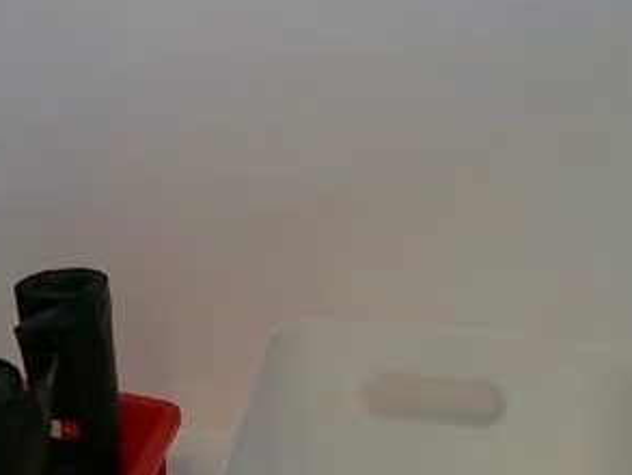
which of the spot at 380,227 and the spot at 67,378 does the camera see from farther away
the spot at 380,227
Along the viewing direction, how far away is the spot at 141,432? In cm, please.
48 cm
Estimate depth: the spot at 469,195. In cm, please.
53 cm
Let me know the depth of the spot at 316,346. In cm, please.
51 cm
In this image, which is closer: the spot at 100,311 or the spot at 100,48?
the spot at 100,311
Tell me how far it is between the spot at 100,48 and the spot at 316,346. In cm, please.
23 cm
